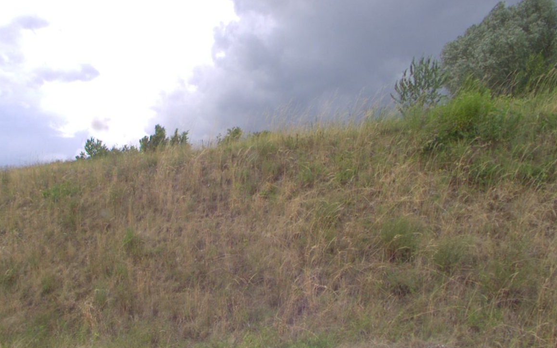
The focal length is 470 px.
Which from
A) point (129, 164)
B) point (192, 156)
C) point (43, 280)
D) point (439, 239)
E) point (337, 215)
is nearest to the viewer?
point (439, 239)

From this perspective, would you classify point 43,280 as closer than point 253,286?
No

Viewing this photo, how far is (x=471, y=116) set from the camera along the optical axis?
8.92m

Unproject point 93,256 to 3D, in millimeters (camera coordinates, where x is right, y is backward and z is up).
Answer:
(-3373, -8225, -1429)

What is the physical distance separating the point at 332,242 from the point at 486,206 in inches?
85.8

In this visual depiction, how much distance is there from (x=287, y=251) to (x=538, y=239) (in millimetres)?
3227

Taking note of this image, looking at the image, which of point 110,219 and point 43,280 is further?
point 110,219

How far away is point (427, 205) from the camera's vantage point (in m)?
7.36

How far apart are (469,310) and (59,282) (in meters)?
6.69

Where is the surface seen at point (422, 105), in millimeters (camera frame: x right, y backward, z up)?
(2970, -10594, 1336)

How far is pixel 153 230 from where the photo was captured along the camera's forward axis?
8.76m

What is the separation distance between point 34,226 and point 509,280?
31.7 feet

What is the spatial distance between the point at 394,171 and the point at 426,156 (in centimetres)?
71

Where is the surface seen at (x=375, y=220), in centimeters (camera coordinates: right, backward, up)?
(148, -753, -70)

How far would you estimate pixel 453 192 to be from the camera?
25.1 feet

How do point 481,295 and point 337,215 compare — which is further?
point 337,215

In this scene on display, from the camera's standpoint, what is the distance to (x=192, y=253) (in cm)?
773

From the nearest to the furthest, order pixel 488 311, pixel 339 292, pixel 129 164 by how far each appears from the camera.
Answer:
1. pixel 488 311
2. pixel 339 292
3. pixel 129 164

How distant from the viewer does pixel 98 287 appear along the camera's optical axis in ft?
25.0

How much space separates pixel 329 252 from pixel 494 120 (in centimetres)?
384

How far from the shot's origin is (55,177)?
12967 mm

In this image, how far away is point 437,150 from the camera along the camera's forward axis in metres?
8.57

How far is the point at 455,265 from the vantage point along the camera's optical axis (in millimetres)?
6109
